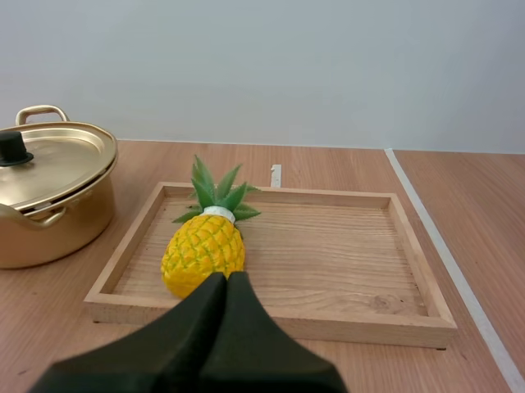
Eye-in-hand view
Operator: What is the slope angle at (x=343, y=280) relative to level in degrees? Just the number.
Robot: 1
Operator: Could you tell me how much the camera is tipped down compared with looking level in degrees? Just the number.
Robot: 36
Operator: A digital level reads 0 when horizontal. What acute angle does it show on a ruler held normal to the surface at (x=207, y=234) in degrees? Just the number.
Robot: 79
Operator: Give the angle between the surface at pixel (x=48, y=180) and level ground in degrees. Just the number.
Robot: 9
